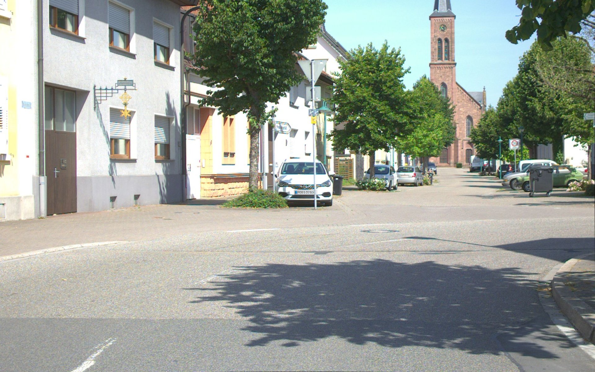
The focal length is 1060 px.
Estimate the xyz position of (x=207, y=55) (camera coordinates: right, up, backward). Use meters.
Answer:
(-2.68, 3.80, -32.18)

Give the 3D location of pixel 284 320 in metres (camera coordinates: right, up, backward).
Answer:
(-0.10, -1.32, -10.25)

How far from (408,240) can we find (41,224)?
8.12m

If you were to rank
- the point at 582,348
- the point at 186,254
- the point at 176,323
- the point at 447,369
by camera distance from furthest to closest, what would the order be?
the point at 186,254 > the point at 176,323 > the point at 582,348 > the point at 447,369

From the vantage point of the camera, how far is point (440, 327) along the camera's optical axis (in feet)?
32.1

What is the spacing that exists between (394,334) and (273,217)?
16637 mm

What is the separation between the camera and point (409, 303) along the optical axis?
1116cm

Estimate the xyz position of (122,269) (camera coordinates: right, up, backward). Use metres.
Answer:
(-2.39, -1.19, -14.66)

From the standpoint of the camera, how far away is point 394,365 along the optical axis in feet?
25.8

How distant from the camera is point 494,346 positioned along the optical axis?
876cm

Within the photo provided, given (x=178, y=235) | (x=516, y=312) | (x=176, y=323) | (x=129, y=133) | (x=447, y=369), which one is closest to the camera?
(x=447, y=369)

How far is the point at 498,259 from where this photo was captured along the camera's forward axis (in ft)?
51.6

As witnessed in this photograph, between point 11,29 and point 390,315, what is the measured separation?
1521 cm

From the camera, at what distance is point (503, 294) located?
1188 cm

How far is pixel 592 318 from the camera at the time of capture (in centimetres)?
923

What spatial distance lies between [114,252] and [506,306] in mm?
7877

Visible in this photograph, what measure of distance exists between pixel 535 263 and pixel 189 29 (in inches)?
901

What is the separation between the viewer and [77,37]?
2621 centimetres

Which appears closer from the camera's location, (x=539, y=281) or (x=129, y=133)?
(x=539, y=281)

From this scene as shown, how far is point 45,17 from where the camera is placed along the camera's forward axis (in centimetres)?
2448

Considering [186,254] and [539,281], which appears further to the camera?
[186,254]

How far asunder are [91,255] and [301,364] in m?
9.06

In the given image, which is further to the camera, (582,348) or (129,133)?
(129,133)
